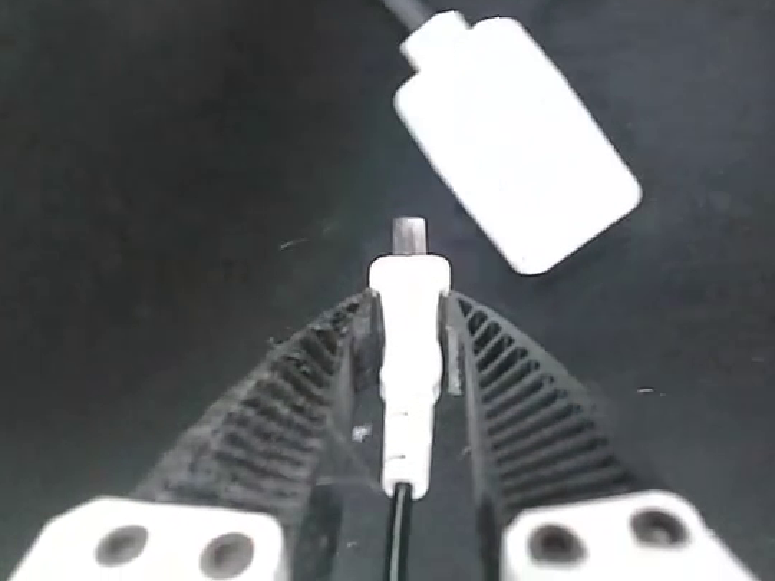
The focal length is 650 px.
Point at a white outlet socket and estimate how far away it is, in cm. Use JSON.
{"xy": [518, 165], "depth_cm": 14.0}
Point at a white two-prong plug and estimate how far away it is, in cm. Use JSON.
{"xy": [409, 343], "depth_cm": 12.2}
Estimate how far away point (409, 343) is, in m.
0.122
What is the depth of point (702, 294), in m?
0.163
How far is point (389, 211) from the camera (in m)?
0.156
